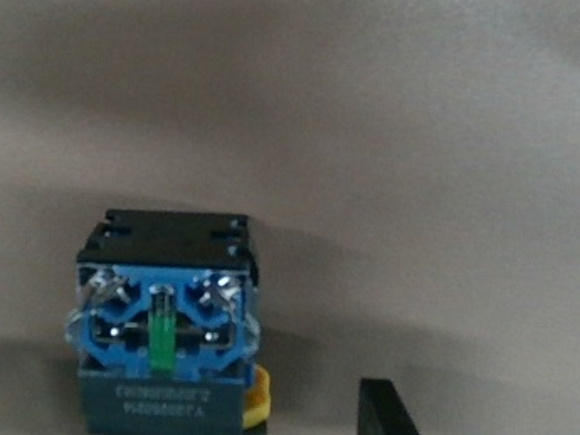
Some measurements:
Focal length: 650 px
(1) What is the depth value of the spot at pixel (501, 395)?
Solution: Maybe 16.8 centimeters.
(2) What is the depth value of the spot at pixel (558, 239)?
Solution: Maybe 15.3 centimeters.
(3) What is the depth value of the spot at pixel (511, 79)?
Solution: Maybe 13.8 centimeters.
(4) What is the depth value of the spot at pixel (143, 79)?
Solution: Maybe 13.3 centimeters.
